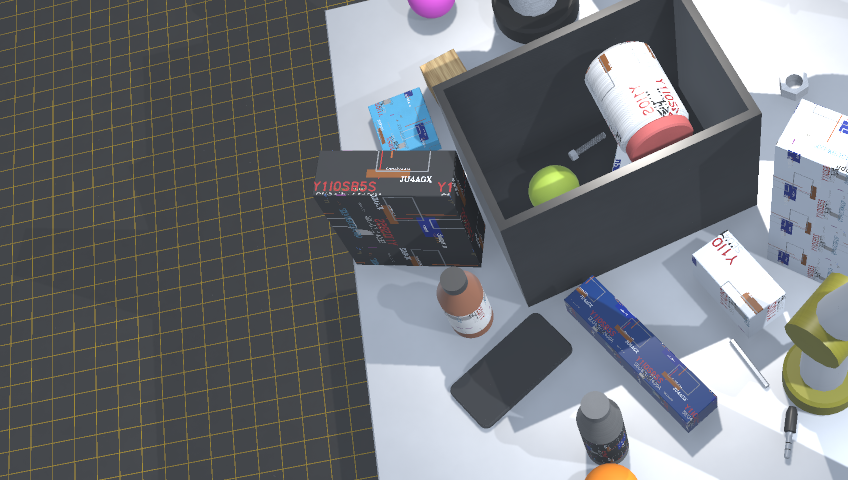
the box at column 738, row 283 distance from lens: 1.43 m
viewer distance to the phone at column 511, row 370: 1.50 m
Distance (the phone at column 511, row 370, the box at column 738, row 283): 0.28 m
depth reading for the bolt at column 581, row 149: 1.60 m
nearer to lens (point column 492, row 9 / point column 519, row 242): Point column 519, row 242
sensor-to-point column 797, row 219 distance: 1.37 m
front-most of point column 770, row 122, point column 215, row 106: Point column 770, row 122
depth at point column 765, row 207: 1.53 m
